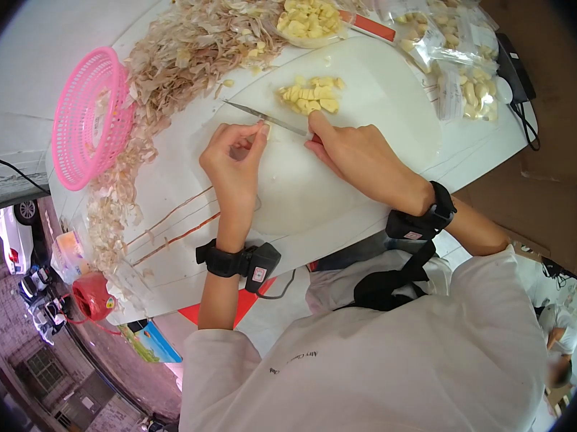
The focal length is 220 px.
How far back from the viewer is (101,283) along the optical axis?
1.129ft

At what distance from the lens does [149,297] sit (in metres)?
0.35

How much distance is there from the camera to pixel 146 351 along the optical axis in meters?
0.83

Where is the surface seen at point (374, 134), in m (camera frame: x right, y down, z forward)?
(0.092, -0.087, 0.211)

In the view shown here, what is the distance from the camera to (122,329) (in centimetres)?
82.1

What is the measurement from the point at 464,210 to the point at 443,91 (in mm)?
164

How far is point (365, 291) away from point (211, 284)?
0.787 ft

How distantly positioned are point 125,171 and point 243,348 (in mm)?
360

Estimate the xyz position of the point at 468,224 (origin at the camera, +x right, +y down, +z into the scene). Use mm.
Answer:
(227, 11, 211)

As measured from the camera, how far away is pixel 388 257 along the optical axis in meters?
0.40

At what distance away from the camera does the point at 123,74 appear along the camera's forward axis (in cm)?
21.2

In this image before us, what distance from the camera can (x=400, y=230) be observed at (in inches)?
9.93

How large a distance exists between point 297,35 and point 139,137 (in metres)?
0.28

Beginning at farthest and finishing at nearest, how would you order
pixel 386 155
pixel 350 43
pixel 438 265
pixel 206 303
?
1. pixel 438 265
2. pixel 206 303
3. pixel 350 43
4. pixel 386 155

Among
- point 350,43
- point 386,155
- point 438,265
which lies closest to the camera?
point 386,155

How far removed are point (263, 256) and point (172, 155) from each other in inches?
8.13

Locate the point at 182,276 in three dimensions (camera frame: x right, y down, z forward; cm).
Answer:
(-18.4, 10.4, 34.2)

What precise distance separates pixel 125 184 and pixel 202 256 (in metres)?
0.22

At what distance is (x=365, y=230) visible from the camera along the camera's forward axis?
287 millimetres

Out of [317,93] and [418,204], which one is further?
[317,93]

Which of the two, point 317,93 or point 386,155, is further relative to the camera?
point 317,93

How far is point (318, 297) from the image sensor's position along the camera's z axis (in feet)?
1.43

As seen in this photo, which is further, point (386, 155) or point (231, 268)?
point (231, 268)
